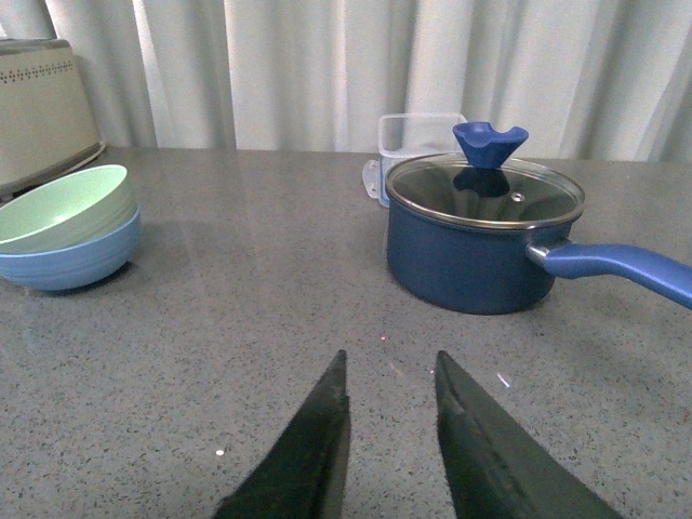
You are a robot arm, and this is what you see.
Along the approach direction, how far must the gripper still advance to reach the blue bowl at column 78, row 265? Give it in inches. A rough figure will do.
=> 10 inches
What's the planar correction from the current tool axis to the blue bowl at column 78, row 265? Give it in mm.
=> 241 millimetres to the left and 116 millimetres down
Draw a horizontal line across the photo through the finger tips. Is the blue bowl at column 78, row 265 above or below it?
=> above
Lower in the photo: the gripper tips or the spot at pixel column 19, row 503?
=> the spot at pixel column 19, row 503
